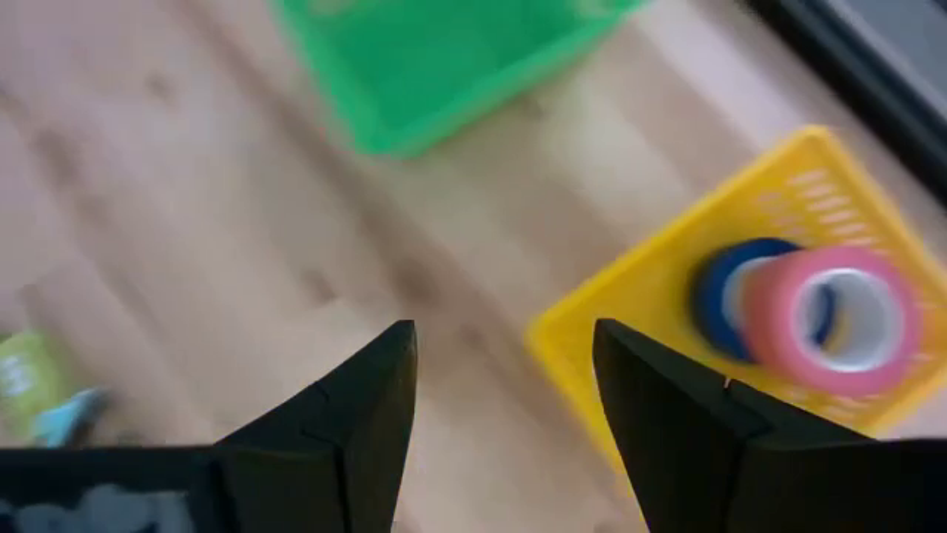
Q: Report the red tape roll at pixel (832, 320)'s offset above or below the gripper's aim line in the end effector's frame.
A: 4.5 centimetres down
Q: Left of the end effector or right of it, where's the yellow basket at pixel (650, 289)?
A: right
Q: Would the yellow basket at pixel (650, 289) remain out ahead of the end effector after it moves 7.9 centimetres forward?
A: yes
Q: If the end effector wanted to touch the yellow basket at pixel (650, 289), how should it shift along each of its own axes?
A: 8.2 centimetres right, 4.2 centimetres down, 13.2 centimetres forward
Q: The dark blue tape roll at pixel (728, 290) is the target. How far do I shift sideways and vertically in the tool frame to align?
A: 11.2 centimetres right, 3.5 centimetres down
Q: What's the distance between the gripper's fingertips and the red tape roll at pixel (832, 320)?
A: 19.3 centimetres
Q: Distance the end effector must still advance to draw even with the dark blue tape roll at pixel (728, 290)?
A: 11.3 centimetres
